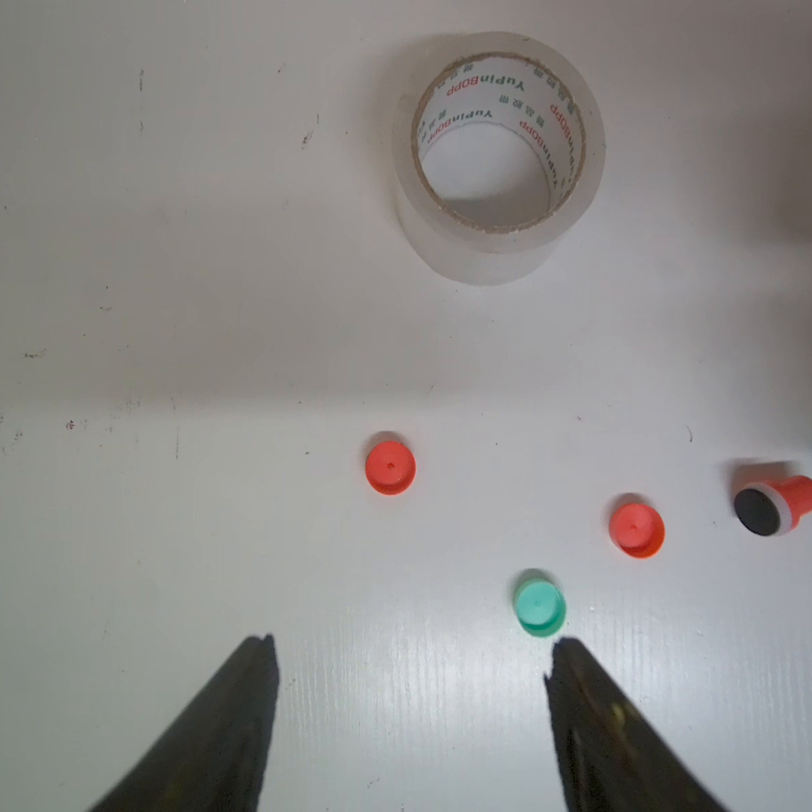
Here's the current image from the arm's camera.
What's the depth to the tape roll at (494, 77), in inches? No need to be exact. Reply in plain English.

Seen from the camera, the tape roll lies at a depth of 9 inches.

Should the arm shift up or down, in the image from its camera, to be aimed at the tape roll? Reply in plain English.

Going by the hand-eye camera, the hand must shift toward the tape roll up.

Compared with the jaws, is the tape roll on the left or the right? Reply in plain English.

Relative to the gripper, the tape roll is on the right.

